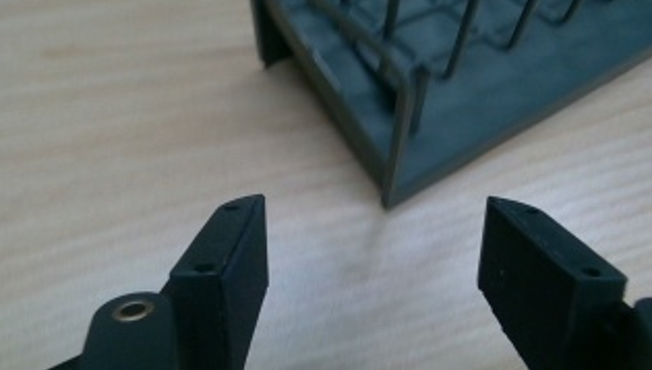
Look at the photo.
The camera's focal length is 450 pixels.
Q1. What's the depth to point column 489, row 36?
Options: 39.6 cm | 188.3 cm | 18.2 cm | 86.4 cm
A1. 18.2 cm

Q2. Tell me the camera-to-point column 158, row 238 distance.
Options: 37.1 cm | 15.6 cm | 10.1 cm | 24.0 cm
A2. 15.6 cm

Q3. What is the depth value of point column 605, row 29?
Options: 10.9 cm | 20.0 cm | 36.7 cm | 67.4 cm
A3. 20.0 cm

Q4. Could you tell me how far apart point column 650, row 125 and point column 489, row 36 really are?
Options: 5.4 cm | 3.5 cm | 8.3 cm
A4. 8.3 cm

